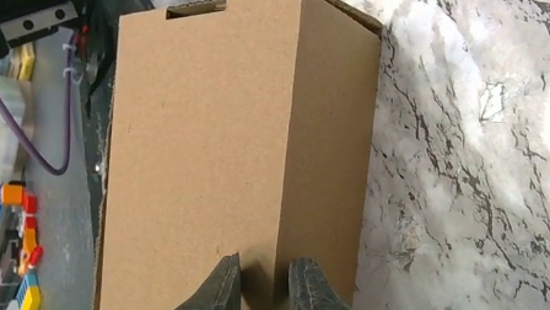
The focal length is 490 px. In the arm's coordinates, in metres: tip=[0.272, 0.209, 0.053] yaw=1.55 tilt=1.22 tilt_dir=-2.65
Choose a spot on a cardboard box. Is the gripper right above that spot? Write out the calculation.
Cardboard box: pixel (246, 92)
Where the gripper would land: (337, 263)
Error right in the image ≈ -0.001 m
Error up in the image ≈ 0.053 m
Image right, in the arm's axes = (cos(yaw), sin(yaw)) = (cos(1.55), sin(1.55)) = (0.021, 1.000)
Image up, in the arm's axes = (-sin(yaw), cos(yaw)) = (-1.000, 0.021)
Move = error right × image right + error up × image up = -0.001 × (0.021, 1.000) + 0.053 × (-1.000, 0.021) = (-0.053, 0.000) m
Target = tip + move = (0.272, 0.209) + (-0.053, 0.000) = (0.219, 0.209) m
Distance to move = √((-0.053)² + 0.000²) = 0.053 m
Lined up (within 0.02 m)? 0.053 ≥ 0.02, so no
